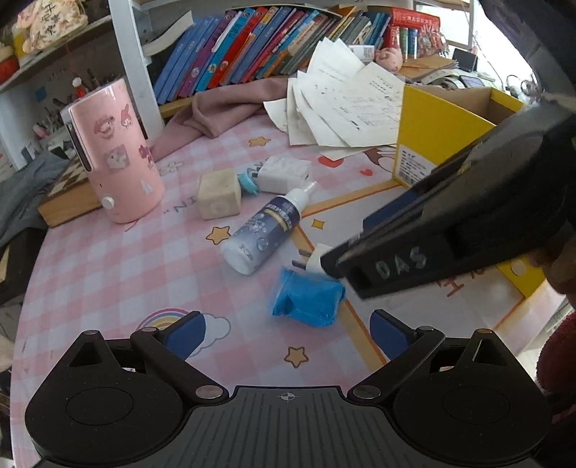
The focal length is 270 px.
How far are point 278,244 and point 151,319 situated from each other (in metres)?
0.13

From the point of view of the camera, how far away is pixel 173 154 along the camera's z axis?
399mm

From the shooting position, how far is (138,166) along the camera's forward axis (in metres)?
0.26

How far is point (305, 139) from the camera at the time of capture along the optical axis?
37.7 centimetres

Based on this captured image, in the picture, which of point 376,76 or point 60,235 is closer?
point 60,235

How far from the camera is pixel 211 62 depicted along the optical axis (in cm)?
48.2

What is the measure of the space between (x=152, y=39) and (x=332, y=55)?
0.39m

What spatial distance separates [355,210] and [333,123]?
8.11 inches

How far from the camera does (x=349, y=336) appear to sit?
182 mm

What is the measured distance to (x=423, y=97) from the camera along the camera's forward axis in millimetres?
206

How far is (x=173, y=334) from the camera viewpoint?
0.10 metres

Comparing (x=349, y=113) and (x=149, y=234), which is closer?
(x=149, y=234)

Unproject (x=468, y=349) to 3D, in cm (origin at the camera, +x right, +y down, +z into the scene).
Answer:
(5.9, 3.4, 7.0)

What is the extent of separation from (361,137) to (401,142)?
0.12 metres

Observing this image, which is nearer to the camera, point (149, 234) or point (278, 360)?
point (278, 360)

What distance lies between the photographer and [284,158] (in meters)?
0.30

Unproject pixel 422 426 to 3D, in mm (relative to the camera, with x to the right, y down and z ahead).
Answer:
(29, 39, 44)
